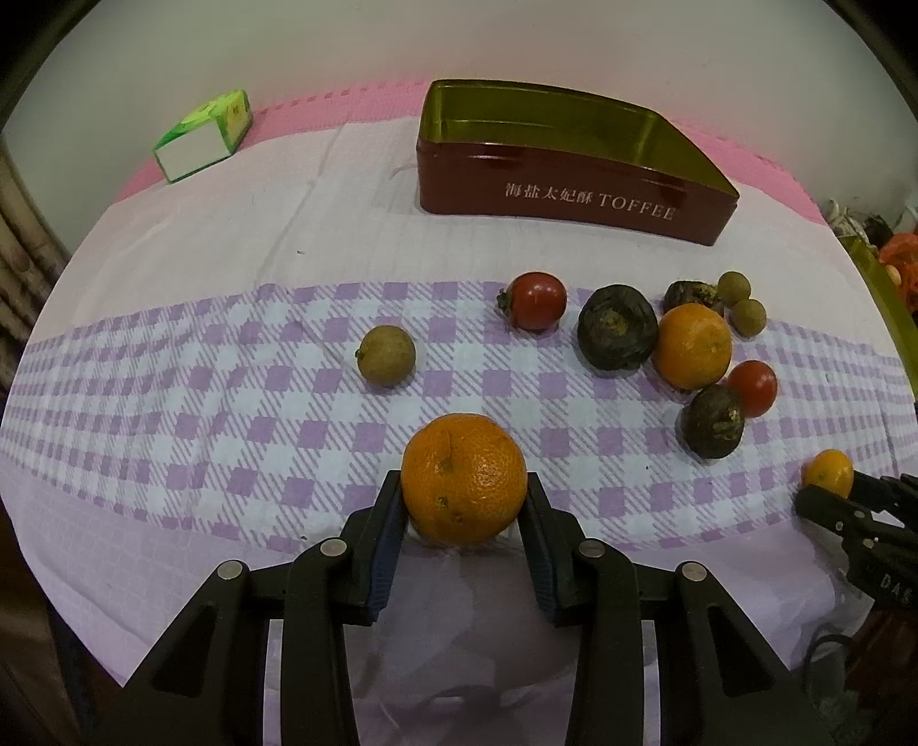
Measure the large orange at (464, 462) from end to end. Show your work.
Actual size ~ 4.0 cm
Opposite edges: (464, 414), (464, 544)
Size in the image = 544 - 414 = 130 px
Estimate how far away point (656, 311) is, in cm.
17.7
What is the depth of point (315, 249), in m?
0.192
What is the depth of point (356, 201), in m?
0.215
